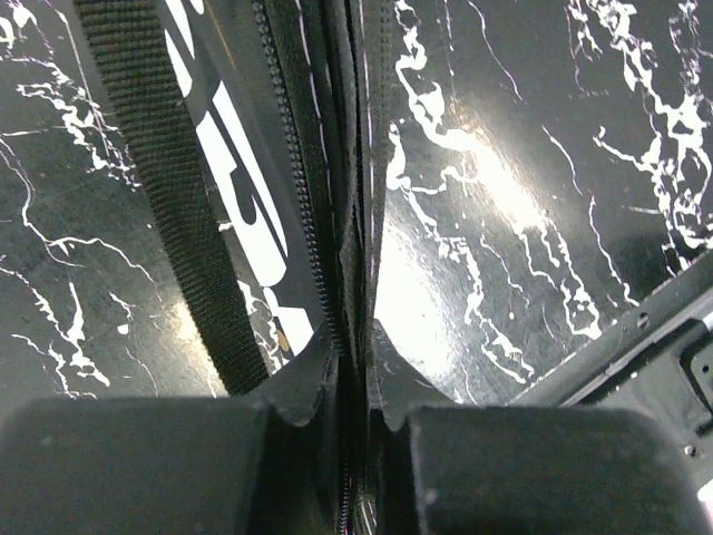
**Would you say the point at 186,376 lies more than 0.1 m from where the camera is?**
yep

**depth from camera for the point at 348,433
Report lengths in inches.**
3.9 in or so.

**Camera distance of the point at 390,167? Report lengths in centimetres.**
I'd say 26.9 cm.

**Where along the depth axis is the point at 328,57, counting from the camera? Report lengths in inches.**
Roughly 3.3 in.

